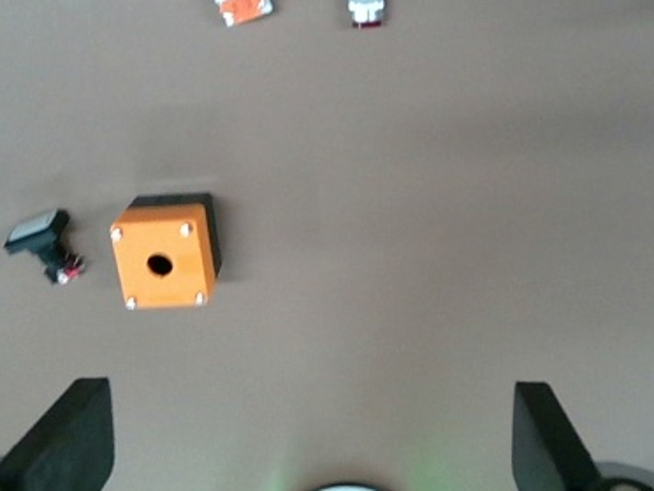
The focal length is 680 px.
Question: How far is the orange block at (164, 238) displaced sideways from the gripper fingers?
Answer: left: 14.6 centimetres

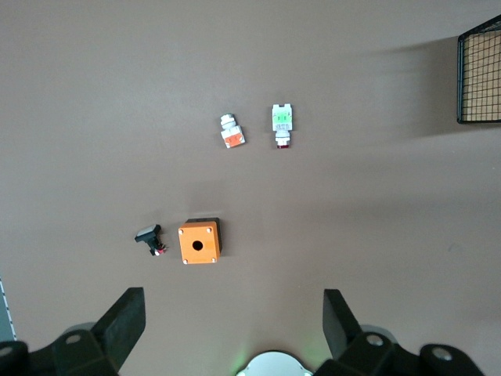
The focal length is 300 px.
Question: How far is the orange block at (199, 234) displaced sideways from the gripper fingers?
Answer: left: 9.7 centimetres

